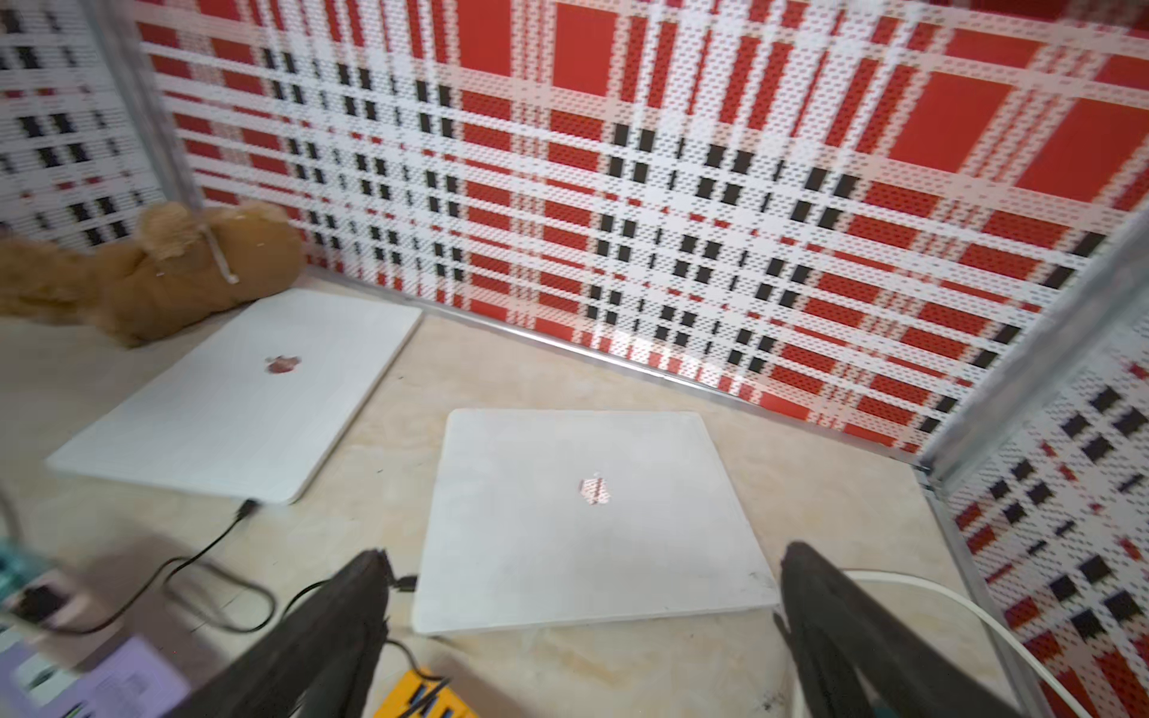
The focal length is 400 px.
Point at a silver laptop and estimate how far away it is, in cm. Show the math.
Position in the image: (588, 519)
Opposite edges: (429, 523), (737, 500)
Span in pixels = √((737 - 429)² + (523 - 500)²) = 309 px
Real span ≈ 30.8 cm
Depth = focal length · real span / span in pixels = 400 · 30.8 / 309 = 39.9 cm
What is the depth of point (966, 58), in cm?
35.6
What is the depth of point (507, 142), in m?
0.51
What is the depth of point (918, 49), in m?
0.36
